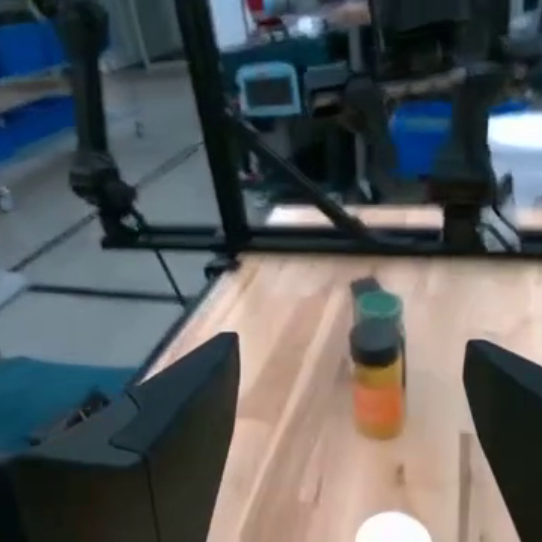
Where should a text box go to avoid covering the black lid @ (375, 336), left or right? -> left
Would nudging the camera rightward bring the black lid @ (375, 336) closer to the middle of the view? -> yes
